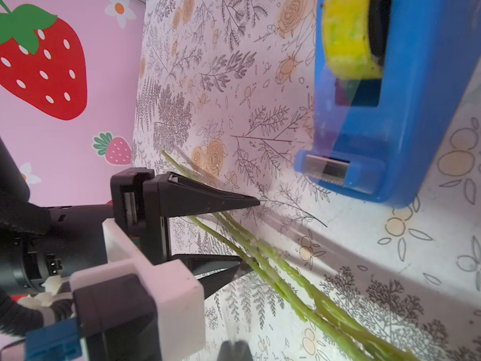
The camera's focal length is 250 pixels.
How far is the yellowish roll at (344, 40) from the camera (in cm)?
9.2
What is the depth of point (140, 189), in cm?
14.0
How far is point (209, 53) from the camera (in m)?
0.294
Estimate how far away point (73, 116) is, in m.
0.551
